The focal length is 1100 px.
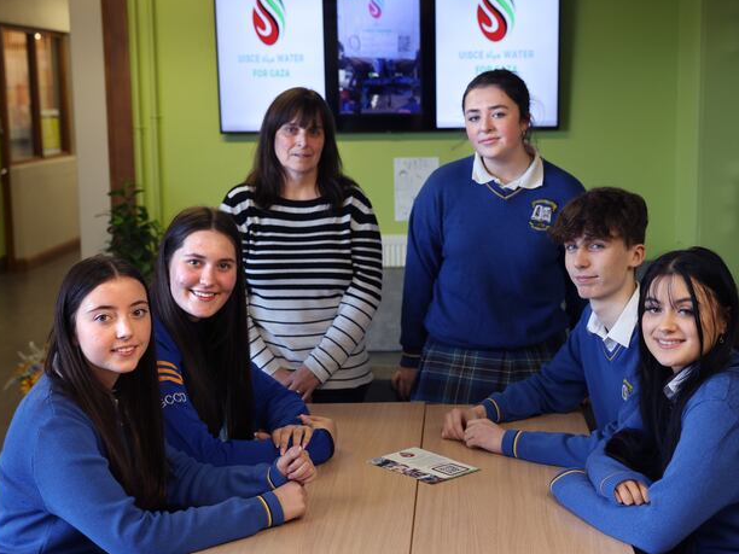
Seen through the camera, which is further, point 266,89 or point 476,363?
point 266,89

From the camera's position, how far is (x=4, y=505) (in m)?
2.11

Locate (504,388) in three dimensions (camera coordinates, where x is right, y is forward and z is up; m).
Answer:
(0.38, 3.06, -0.31)

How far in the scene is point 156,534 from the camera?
2.04 metres

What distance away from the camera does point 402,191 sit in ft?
18.0

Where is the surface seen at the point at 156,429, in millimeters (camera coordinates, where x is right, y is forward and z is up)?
(-434, 2267, -310)

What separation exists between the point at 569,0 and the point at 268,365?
2954mm

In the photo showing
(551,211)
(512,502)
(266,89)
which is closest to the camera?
(512,502)

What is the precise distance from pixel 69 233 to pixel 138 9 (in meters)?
6.28

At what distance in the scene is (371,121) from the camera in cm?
541

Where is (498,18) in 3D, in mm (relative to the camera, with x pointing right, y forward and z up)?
(614, 5235, 1233)

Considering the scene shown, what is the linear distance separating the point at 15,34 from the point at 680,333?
9.53 meters

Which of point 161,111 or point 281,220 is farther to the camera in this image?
point 161,111

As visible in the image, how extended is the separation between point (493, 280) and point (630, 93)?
2600mm

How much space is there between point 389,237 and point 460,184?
2420 mm

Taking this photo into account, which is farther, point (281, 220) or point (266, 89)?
point (266, 89)

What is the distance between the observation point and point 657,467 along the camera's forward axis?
2.32 m

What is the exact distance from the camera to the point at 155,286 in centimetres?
255

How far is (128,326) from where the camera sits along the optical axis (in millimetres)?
2136

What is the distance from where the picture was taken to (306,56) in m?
5.35

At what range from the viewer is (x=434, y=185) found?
3.14 meters

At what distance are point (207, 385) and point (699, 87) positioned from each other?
3.27m

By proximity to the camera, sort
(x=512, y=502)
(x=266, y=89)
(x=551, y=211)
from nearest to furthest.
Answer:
(x=512, y=502), (x=551, y=211), (x=266, y=89)
